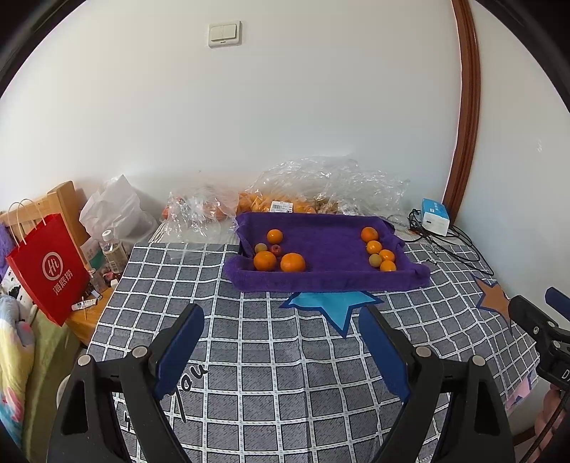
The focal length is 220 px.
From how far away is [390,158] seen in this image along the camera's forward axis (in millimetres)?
588

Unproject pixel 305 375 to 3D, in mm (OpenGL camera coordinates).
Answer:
(29, -158, -236)

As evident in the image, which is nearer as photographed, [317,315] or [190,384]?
[190,384]

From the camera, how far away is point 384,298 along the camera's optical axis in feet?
1.140

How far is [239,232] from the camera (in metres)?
0.423

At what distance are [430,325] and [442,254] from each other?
0.260 metres

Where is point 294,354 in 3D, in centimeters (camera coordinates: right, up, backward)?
(1.7, -14.0, -26.3)

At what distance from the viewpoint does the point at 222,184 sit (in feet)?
2.034

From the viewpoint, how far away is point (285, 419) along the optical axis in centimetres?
19.2

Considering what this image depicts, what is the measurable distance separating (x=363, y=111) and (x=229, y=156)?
41.2 centimetres

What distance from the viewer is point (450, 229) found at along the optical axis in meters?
0.593

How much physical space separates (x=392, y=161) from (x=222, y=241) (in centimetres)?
55.8

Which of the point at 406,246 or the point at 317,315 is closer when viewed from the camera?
the point at 317,315

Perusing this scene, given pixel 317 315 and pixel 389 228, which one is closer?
pixel 317 315

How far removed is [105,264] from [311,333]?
2.308 ft

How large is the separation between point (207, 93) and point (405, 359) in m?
0.666

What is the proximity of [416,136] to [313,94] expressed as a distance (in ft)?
1.174

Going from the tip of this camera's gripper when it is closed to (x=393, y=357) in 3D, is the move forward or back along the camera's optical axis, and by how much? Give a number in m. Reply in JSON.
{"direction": "back", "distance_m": 0.059}

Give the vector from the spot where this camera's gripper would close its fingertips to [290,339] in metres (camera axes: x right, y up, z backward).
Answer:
(0.013, -0.092, -0.151)

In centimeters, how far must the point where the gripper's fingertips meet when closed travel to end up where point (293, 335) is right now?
18.1

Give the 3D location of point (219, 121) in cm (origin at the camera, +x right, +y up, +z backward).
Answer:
(-17.2, 34.8, -51.9)

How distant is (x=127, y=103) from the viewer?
1.448 ft

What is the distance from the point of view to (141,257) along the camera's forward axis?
15.22 inches

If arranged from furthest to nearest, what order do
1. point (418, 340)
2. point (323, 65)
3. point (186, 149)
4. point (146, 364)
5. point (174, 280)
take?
point (186, 149)
point (323, 65)
point (174, 280)
point (418, 340)
point (146, 364)

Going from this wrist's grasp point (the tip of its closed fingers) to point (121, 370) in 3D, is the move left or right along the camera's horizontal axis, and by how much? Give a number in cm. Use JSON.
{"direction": "left", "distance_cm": 5.8}

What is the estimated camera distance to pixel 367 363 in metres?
0.250

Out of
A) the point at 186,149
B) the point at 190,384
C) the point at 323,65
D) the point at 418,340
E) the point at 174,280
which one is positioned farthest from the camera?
the point at 186,149
